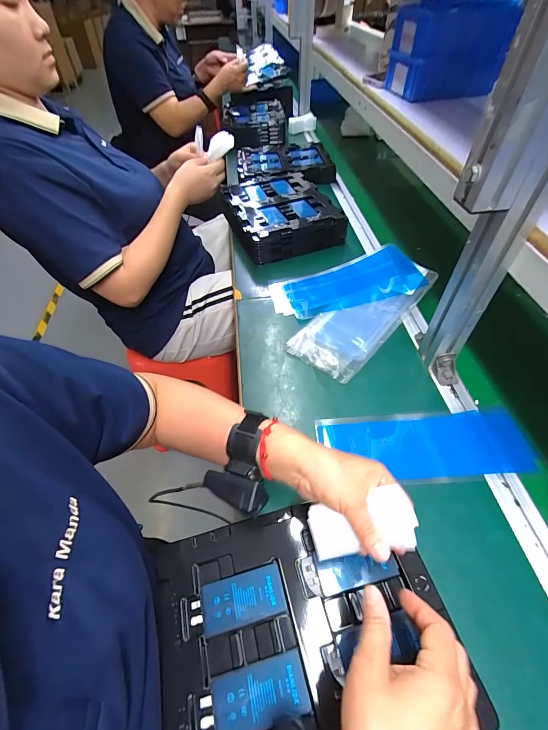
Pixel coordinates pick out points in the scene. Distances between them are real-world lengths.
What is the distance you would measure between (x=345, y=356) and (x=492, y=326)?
36.7cm

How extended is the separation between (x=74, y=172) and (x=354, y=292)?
0.516m

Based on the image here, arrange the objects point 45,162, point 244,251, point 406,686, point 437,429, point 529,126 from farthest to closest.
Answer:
point 244,251 → point 45,162 → point 437,429 → point 529,126 → point 406,686

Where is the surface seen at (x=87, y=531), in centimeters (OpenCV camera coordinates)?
(-13.3, 11.9, 23.5)

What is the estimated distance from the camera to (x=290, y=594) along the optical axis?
1.112 feet

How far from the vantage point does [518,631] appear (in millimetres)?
313

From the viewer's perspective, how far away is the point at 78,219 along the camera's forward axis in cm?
54.2

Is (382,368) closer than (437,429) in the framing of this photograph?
No

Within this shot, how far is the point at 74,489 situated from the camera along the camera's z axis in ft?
0.783

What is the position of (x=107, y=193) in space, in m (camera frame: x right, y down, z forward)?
(-0.294, -0.304, 0.582)

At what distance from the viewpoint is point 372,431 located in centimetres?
46.2

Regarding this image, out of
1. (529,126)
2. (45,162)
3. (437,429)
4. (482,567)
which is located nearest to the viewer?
(529,126)

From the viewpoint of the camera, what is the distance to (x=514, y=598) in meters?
0.329

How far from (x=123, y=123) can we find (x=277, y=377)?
4.160 ft

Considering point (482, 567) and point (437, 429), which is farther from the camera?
point (437, 429)

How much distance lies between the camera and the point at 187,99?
3.591 feet

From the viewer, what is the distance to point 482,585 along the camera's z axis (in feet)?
1.107

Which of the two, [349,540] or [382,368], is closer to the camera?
[349,540]

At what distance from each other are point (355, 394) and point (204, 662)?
0.350 meters

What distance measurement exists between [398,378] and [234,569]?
0.345 m

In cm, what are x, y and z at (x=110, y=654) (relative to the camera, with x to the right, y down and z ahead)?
(-10.6, 18.8, 21.4)

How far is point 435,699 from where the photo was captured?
0.206 m

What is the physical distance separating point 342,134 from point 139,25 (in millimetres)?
718
